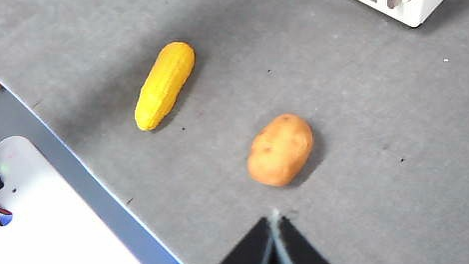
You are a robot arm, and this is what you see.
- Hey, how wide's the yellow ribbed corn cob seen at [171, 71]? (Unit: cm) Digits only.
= 4.3
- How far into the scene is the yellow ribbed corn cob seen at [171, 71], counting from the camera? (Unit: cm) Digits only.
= 57.9
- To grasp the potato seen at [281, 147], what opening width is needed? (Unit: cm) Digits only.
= 6.1
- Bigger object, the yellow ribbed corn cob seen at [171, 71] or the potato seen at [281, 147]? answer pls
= yellow ribbed corn cob
